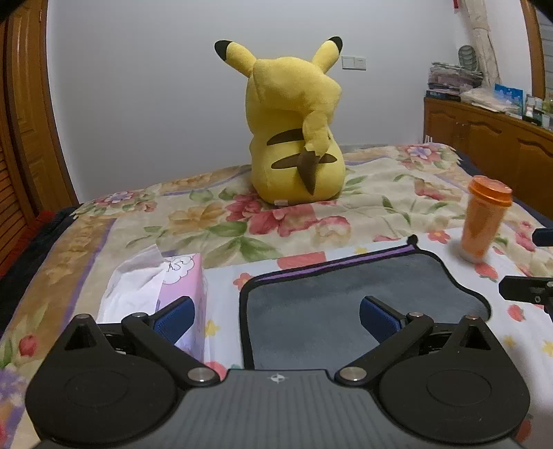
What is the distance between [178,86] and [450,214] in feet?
4.86

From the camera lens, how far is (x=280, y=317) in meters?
0.29

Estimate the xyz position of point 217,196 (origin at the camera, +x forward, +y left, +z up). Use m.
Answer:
(0.689, 0.172, 0.119)

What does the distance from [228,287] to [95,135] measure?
158.5 centimetres

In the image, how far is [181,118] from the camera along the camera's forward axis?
133.2cm

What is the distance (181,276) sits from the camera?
11.53 inches

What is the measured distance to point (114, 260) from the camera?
0.45 m

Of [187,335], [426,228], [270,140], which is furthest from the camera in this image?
[270,140]

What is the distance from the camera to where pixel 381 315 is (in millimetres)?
114

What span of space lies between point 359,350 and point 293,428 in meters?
0.22

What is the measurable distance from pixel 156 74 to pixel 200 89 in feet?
0.98

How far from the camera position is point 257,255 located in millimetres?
460

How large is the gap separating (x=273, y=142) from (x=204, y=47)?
3.708ft

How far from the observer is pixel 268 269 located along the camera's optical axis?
38.7cm

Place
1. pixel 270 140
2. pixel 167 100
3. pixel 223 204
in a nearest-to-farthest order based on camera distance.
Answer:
pixel 270 140 < pixel 223 204 < pixel 167 100

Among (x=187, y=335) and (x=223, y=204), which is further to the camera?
(x=223, y=204)

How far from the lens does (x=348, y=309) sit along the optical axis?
11.64 inches

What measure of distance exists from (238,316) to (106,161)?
5.286ft

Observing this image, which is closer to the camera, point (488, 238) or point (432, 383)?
point (432, 383)

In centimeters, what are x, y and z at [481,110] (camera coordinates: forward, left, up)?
(101.0, -117.9, 76.3)

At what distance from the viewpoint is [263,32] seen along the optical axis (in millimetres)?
1142

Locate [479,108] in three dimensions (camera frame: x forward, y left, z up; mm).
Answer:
(1020, -1177, 776)

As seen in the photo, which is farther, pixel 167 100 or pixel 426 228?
pixel 167 100
